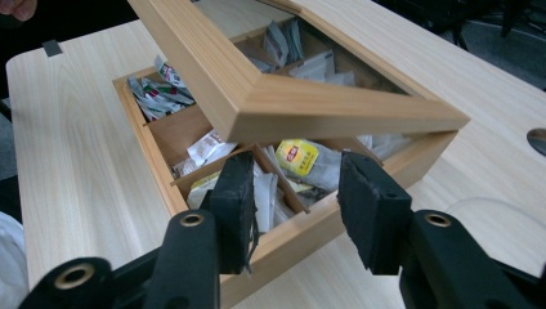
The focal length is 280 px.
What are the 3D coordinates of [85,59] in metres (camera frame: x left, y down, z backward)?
(0.287, -0.145, -0.426)

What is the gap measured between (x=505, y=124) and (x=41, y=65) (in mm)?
641

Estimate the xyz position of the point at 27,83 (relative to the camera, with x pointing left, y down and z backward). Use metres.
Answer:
(0.347, -0.101, -0.394)

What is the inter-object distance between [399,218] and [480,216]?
256 mm

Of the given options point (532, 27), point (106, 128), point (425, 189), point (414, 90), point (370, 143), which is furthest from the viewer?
point (532, 27)

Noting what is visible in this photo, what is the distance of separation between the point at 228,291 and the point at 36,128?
12.93 inches

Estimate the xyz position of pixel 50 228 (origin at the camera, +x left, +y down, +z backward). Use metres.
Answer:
(0.210, 0.071, -0.263)

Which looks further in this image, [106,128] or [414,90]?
[106,128]

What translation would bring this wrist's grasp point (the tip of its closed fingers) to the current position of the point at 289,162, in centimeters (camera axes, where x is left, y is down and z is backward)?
(-0.5, 0.1, -11.7)

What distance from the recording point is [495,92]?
370 millimetres

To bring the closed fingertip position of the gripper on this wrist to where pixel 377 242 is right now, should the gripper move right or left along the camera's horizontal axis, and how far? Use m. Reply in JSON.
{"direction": "right", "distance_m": 0.019}

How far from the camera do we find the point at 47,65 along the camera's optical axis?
1.373 ft

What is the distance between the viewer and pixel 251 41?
1.044 feet

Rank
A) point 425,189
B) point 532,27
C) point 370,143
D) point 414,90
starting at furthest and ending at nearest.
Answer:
point 532,27 → point 425,189 → point 414,90 → point 370,143

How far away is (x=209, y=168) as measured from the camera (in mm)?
212

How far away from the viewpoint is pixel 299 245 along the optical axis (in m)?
0.20

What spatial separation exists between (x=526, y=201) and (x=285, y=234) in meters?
0.26

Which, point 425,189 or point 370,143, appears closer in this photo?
point 370,143

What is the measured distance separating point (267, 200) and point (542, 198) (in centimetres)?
28.0

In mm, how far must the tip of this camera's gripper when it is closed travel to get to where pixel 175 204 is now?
115

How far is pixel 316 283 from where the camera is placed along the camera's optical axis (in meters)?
0.23

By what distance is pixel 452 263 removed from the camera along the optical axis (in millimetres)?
54

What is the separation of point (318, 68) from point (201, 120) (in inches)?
5.27

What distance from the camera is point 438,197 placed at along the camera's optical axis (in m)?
0.28

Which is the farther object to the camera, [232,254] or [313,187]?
[313,187]

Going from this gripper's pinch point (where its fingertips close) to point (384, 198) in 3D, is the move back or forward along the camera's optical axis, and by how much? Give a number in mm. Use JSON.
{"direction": "back", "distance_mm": 42}

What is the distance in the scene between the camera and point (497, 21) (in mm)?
1657
